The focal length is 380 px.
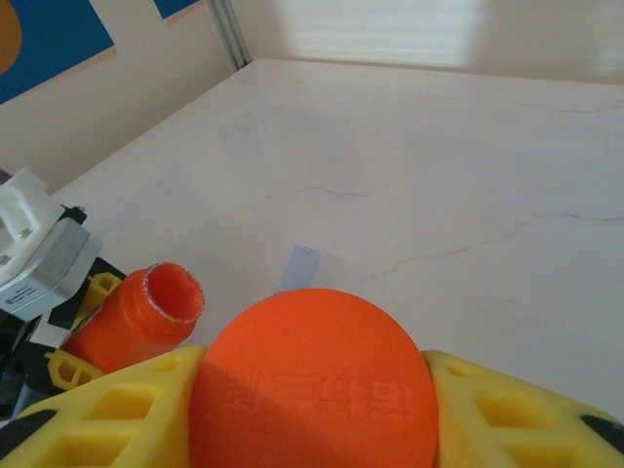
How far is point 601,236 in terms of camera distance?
306 millimetres

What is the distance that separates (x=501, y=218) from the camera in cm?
34.5

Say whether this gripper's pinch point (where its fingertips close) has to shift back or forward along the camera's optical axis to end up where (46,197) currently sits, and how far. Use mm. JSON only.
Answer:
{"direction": "forward", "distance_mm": 109}

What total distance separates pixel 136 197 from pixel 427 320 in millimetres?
428

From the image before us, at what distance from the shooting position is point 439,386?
0.077 metres

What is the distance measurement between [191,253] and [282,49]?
536mm

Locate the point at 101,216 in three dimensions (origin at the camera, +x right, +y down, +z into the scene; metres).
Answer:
(-0.287, -0.024, 0.524)

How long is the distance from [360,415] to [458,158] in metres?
0.397

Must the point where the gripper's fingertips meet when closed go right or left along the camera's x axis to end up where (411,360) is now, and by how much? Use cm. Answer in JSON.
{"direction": "right", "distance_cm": 2.0}

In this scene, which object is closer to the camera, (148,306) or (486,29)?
(148,306)

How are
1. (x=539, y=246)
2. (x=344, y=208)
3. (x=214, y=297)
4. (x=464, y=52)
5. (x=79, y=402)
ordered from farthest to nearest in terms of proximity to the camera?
(x=464, y=52) > (x=344, y=208) > (x=214, y=297) > (x=539, y=246) > (x=79, y=402)

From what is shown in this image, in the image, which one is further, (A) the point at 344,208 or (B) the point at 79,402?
(A) the point at 344,208

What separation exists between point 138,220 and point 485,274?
409 millimetres

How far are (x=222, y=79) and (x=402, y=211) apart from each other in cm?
64.3

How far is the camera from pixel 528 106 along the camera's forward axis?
17.74 inches

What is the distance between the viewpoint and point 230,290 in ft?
1.209

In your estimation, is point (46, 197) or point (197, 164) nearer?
point (46, 197)

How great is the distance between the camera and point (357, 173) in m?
0.446

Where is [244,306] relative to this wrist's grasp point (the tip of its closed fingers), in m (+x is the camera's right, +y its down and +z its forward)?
(-0.061, 0.033, 0.256)

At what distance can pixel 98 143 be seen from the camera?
705mm

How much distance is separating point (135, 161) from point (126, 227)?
0.576 feet

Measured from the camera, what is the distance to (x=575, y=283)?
28.5cm

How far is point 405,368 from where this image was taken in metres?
0.078

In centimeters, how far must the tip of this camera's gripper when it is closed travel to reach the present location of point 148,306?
14.7

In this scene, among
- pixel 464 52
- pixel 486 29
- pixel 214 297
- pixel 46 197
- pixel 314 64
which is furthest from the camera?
pixel 314 64

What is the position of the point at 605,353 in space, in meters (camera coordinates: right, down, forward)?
(0.192, 0.078, 0.246)

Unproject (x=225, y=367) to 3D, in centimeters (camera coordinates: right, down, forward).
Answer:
(-1.7, 2.7, 7.8)
